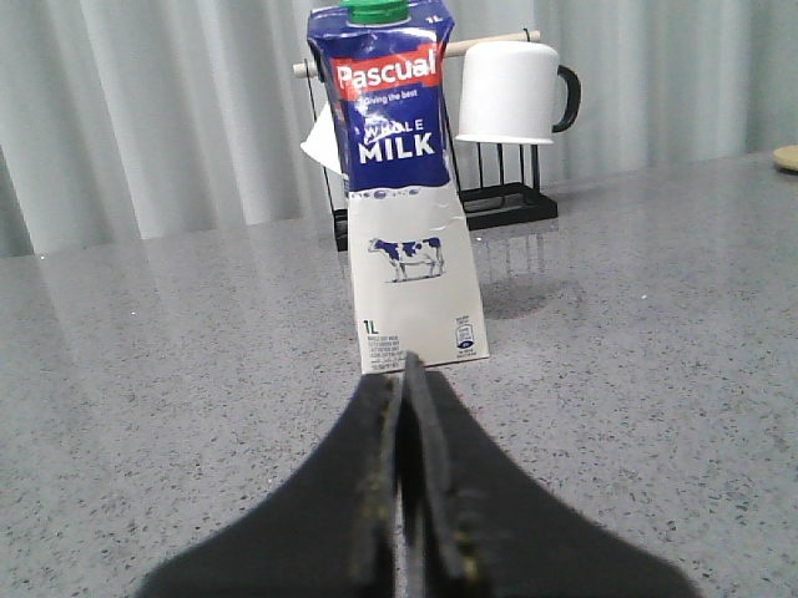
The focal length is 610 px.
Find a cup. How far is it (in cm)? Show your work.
Position in the image: (508, 75)
Endpoints: (517, 142), (522, 41)
Size in pixels = √((522 - 517)² + (142 - 41)²) = 101 px
Actual size ≈ 8.5 cm
Depth = focal length · actual size / size in pixels = 610 · 8.5 / 101 = 51.3 cm
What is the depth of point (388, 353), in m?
0.346
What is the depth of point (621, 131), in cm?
76.8
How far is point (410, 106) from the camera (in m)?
0.295
